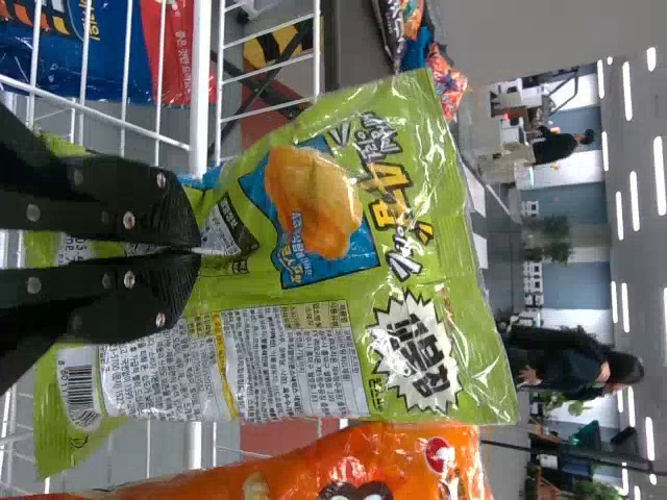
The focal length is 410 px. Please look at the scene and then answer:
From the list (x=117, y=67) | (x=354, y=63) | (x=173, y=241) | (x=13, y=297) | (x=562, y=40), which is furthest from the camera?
(x=562, y=40)

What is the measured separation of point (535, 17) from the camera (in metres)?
1.410

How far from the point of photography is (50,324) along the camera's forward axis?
0.107 meters

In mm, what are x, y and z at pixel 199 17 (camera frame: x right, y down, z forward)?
(-99, -166, 292)

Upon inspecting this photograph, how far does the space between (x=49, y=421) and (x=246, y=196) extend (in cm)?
14.3

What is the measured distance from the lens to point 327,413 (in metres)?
0.161

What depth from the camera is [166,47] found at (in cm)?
28.8

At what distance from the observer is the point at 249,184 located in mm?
168

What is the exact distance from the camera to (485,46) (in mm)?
1556

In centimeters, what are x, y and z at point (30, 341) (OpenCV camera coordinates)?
(-7.7, 2.4, 10.2)

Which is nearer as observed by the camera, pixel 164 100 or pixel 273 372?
pixel 273 372

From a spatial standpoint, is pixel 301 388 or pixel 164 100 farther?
pixel 164 100

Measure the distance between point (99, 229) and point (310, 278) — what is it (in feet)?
0.244

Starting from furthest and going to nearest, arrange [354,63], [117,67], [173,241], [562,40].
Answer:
1. [562,40]
2. [354,63]
3. [117,67]
4. [173,241]

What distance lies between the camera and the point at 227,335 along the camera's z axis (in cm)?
16.7

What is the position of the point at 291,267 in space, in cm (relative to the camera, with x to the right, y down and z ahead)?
(-1.8, 0.8, 16.2)

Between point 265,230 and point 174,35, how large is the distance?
21.0cm

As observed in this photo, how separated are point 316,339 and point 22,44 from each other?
0.257m

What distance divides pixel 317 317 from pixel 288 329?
0.042 ft

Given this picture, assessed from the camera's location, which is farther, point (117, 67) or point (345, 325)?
point (117, 67)

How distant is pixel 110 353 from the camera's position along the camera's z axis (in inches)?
6.97

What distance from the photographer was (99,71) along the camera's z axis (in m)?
0.267

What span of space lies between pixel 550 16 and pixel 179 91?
1559 millimetres
